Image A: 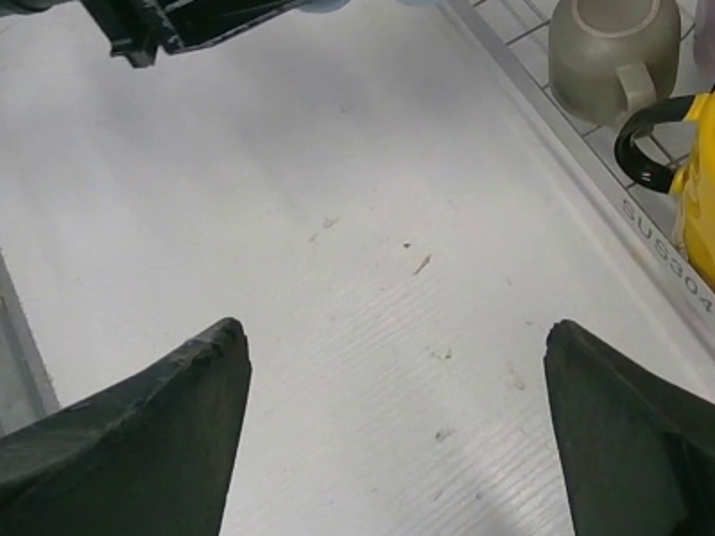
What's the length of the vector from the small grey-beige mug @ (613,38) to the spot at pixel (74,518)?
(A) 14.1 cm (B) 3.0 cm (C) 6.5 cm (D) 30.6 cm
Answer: D
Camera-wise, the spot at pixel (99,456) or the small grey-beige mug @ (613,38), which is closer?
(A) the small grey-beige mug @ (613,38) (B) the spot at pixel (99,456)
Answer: B
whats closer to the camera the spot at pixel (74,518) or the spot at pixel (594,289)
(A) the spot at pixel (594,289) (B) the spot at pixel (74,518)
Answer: B
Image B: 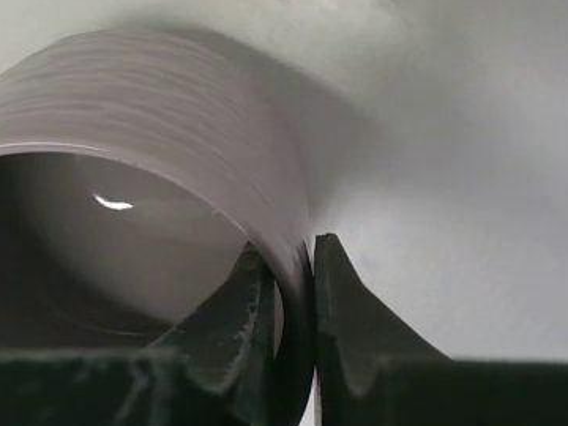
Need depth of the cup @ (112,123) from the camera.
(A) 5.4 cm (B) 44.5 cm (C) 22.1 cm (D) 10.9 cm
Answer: D
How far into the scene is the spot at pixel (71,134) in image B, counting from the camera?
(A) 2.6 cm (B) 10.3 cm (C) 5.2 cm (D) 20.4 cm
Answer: B
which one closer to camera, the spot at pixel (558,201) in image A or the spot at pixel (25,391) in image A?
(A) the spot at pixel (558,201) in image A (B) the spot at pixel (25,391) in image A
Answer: A
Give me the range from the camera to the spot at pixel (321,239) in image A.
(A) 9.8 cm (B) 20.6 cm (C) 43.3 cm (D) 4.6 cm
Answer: C
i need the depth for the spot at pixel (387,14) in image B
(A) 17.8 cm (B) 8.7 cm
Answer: A
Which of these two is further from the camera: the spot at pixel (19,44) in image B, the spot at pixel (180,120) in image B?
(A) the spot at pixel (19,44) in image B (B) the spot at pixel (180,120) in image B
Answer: A
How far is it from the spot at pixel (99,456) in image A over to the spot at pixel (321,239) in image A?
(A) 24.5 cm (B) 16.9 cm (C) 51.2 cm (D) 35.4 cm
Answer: D
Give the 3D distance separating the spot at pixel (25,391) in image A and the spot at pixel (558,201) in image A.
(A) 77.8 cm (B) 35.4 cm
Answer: B
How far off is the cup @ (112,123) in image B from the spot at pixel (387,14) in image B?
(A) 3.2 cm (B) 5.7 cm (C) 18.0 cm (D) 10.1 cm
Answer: D
